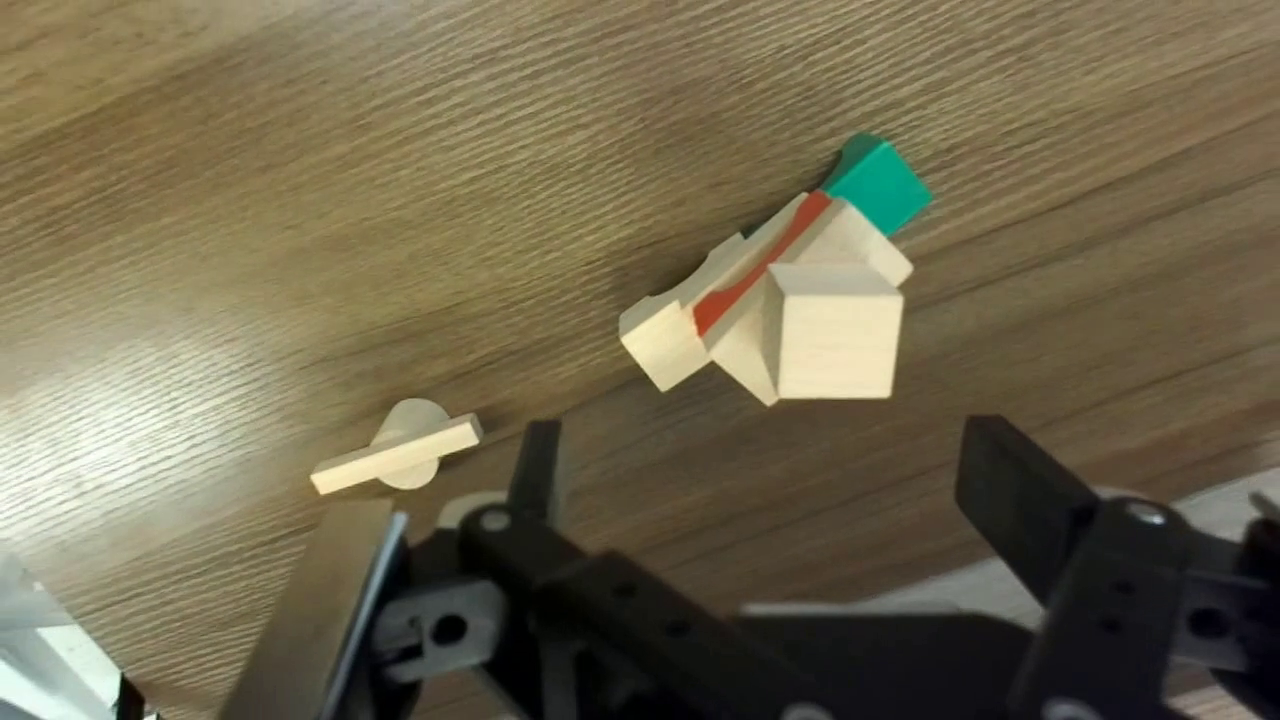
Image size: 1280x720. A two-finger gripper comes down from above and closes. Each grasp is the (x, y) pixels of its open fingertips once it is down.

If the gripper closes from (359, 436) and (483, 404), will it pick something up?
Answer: No

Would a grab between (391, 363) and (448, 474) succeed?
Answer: Yes

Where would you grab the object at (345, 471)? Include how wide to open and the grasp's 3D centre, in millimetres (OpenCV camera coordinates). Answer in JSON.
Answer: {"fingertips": [[355, 390], [466, 458]], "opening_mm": 56, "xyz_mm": [-100, 27, 321]}

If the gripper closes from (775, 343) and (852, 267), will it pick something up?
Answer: No

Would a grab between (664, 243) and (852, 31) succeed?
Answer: No

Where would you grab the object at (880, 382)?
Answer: [[711, 217], [885, 409]]

